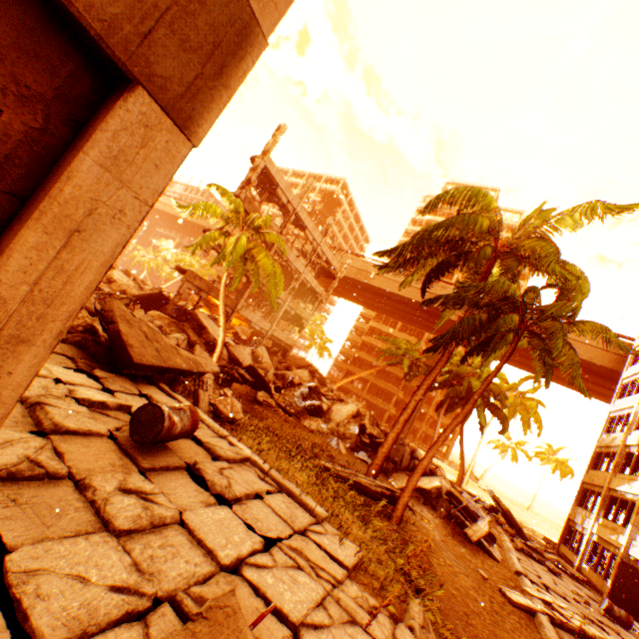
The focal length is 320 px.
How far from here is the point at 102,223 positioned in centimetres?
129

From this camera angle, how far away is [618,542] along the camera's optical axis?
674 inches

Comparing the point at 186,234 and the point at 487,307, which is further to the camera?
the point at 186,234

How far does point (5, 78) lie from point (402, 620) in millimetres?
6040

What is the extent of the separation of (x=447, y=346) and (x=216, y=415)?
7811mm

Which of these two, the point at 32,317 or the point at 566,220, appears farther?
the point at 566,220

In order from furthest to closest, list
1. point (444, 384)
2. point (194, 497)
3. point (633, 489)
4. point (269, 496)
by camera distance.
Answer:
point (444, 384) > point (633, 489) > point (269, 496) > point (194, 497)

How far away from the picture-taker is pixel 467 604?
7488 mm

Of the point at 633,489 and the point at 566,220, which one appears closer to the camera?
the point at 566,220

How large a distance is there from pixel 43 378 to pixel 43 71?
5.38m

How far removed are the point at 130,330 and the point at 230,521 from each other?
5410 mm

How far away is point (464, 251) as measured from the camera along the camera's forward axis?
13.0 meters

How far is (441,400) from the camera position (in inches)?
1220

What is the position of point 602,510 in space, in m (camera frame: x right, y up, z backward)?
(18.13, -12.25, -20.47)

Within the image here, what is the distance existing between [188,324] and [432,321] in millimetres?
33583

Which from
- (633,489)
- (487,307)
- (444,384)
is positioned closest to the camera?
(487,307)

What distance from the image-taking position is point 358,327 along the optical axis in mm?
64875

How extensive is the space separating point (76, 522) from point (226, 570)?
148 cm

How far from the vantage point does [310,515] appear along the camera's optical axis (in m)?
5.39

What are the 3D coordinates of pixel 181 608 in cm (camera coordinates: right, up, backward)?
(-111, -231, -255)

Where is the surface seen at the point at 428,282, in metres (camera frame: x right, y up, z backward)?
(4.12, 1.41, -12.05)

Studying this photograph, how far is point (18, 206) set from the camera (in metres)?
1.17

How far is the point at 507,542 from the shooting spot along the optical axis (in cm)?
1603
